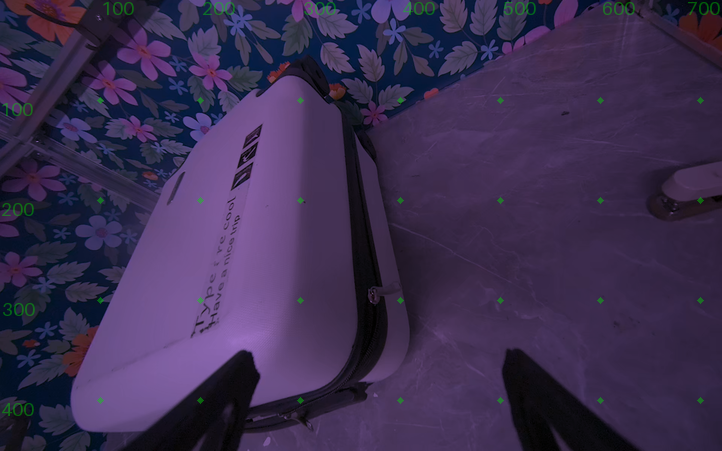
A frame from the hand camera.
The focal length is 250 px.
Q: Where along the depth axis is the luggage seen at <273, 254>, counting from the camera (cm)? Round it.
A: Around 18 cm
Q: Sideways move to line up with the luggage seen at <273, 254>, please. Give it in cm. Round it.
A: 7 cm to the left
